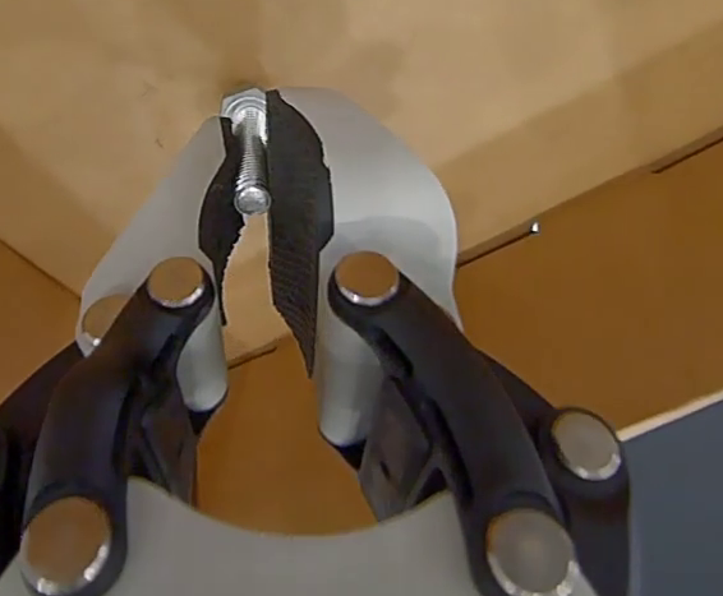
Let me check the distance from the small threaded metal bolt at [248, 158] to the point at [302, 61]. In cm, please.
I get 3.2 centimeters.

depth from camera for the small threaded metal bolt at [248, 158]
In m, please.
0.122 meters or so.

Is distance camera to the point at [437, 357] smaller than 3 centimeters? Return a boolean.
false

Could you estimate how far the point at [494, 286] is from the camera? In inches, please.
Roughly 7.8 inches from the viewpoint.

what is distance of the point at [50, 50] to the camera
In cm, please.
I'd estimate 12.1 centimeters.

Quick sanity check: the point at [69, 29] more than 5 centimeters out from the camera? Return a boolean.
true

